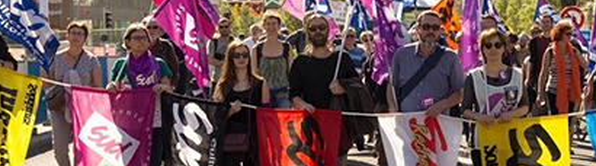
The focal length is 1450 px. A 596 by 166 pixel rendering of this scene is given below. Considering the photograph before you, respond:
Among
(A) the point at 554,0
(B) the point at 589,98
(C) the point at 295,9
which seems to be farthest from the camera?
(A) the point at 554,0

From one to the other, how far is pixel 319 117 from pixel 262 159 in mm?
469

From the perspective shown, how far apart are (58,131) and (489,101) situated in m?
3.96

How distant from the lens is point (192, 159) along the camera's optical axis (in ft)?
32.3

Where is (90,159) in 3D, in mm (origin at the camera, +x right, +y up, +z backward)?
(-1432, -529, -10151)

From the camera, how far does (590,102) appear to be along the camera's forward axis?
13.7 metres

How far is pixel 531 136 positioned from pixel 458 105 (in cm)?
167

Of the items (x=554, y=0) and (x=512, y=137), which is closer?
(x=512, y=137)

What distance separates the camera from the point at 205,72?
13056mm

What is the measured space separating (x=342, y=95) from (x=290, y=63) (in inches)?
65.1

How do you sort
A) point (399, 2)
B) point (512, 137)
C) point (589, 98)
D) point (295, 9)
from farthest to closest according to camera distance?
point (295, 9) > point (399, 2) > point (589, 98) > point (512, 137)

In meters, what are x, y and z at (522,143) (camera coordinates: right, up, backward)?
(1.41, -0.38, -9.08)

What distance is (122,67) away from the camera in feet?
35.7

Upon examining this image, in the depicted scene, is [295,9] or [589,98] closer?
[589,98]

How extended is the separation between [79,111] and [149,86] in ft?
2.41

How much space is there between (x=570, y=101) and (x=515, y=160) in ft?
21.8

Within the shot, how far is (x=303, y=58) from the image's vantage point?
10008mm

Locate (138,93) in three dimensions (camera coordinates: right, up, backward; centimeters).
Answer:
(-110, -8, -1016)

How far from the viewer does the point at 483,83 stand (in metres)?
9.37

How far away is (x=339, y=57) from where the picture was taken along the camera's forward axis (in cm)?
1002

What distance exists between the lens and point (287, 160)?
9658 millimetres

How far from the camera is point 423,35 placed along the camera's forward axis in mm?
9772
